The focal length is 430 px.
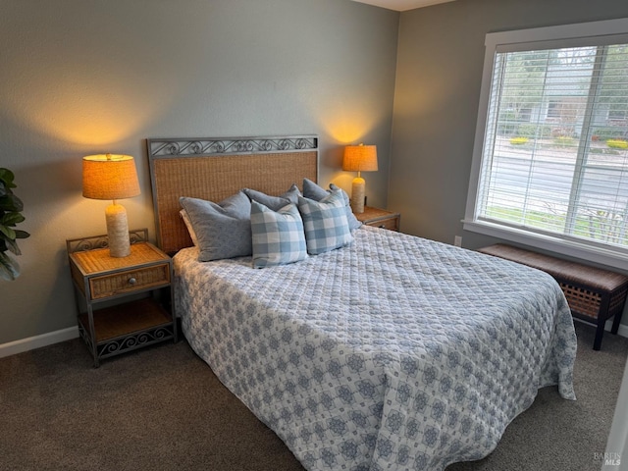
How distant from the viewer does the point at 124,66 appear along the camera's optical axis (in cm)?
280

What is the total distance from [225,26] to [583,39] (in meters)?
2.61

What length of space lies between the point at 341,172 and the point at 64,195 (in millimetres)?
2444

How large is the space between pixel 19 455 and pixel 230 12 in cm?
301

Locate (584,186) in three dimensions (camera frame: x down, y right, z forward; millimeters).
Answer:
(-371, 2063, 3250)

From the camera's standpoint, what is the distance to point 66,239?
111 inches

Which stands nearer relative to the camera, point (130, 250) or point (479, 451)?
point (479, 451)

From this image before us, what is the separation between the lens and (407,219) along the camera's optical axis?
4.61 metres

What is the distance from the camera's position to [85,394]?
2.40 metres

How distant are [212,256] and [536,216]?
2680 mm

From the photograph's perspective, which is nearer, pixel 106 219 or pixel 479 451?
pixel 479 451

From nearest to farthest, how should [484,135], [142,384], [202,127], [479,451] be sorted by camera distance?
[479,451] → [142,384] → [202,127] → [484,135]

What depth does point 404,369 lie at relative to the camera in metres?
1.65

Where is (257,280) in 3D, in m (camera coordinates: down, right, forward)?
(0.26, -0.33, 2.52)

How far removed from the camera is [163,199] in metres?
3.10

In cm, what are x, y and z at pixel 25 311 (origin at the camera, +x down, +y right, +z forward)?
(49, -188, 277)

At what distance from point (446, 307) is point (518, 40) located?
2.50 meters

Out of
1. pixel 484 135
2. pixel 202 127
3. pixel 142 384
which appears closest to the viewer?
pixel 142 384

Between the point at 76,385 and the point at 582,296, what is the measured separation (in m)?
3.36

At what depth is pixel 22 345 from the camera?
279cm

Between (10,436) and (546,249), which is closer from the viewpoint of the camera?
(10,436)

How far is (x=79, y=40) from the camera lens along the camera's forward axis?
261cm

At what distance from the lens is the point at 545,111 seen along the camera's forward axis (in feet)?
11.1
